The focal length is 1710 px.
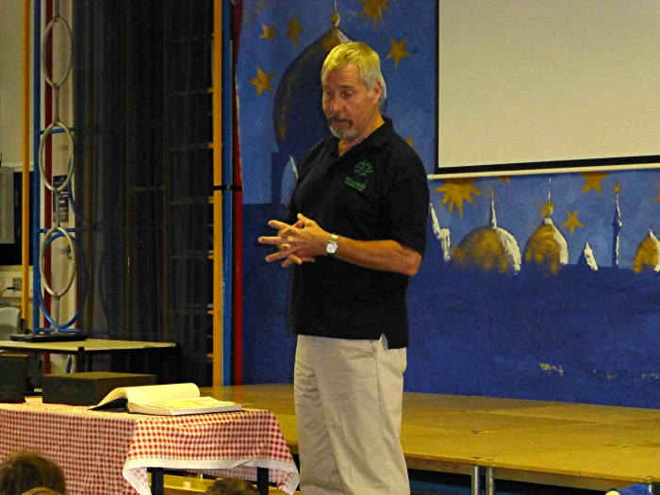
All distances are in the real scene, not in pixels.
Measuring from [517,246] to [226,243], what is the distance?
236 centimetres

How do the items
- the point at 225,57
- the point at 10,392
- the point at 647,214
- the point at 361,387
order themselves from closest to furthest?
1. the point at 361,387
2. the point at 10,392
3. the point at 647,214
4. the point at 225,57

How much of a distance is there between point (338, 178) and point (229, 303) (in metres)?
6.09

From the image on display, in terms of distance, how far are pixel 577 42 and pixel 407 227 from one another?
4337 millimetres

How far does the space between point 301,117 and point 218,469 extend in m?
5.69

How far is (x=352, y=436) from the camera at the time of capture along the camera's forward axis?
14.3ft

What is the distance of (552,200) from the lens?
866 cm

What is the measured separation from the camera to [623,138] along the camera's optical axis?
8248 mm

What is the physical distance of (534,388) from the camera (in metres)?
8.79

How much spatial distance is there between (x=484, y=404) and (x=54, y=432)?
407 cm

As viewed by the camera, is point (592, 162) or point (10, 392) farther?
point (592, 162)

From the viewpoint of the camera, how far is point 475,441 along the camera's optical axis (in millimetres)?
6422

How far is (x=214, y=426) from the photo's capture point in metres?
4.60

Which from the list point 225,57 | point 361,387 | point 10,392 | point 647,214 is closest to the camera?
point 361,387

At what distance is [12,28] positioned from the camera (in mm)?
12794

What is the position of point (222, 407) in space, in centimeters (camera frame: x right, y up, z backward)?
(-30, -44, -475)

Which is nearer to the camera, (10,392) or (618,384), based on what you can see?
(10,392)

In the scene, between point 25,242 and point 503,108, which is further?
point 25,242

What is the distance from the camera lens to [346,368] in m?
4.38

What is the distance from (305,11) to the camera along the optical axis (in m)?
10.4

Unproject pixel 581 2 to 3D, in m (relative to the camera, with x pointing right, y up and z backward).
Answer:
(1.25, 1.22, -8.52)

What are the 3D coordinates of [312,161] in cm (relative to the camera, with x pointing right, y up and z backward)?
(-5, 24, -481)

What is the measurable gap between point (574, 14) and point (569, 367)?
69.5 inches
